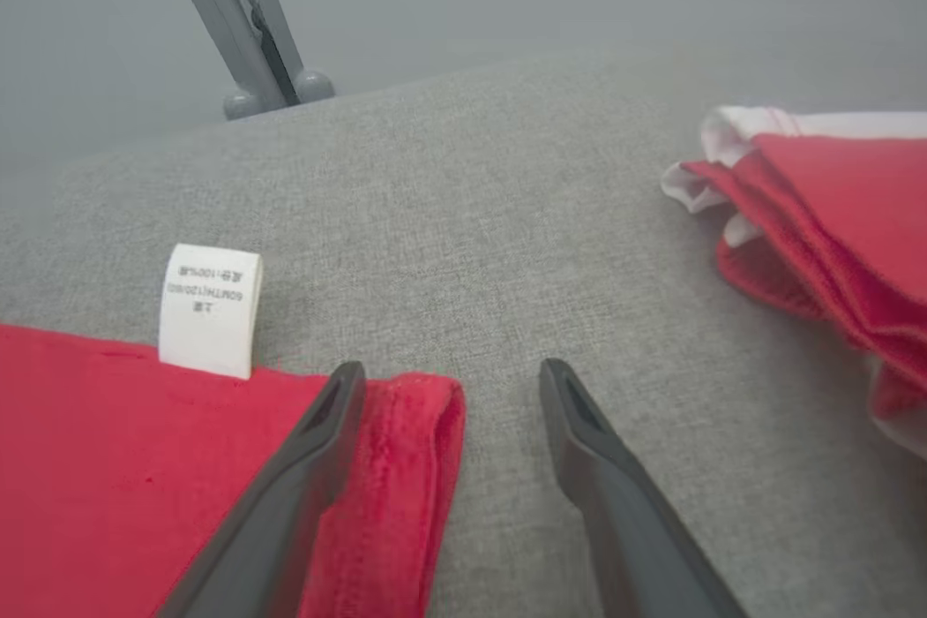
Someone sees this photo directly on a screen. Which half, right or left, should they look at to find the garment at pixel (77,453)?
left
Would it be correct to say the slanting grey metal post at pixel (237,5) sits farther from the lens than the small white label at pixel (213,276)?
yes
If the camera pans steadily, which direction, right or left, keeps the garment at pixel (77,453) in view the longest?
left
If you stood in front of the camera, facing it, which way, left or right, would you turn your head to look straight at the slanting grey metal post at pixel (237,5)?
right
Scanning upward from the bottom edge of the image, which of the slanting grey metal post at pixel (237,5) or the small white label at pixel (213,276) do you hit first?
the small white label
